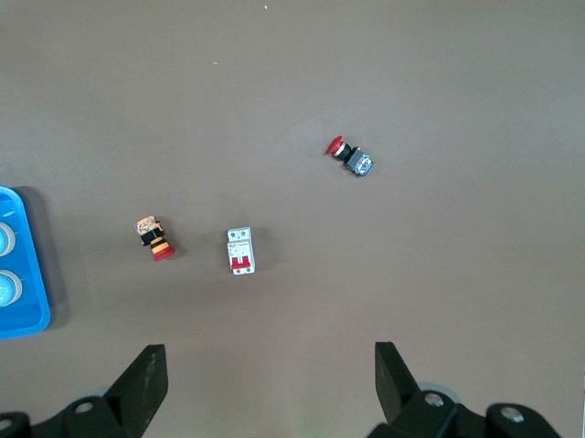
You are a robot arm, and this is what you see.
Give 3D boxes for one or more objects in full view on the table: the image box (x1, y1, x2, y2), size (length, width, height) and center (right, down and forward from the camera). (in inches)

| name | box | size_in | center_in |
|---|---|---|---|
| white circuit breaker | [228, 227, 255, 275] | [2.9, 1.5, 2.6] | [-3.4, 2.1, 24.2] |

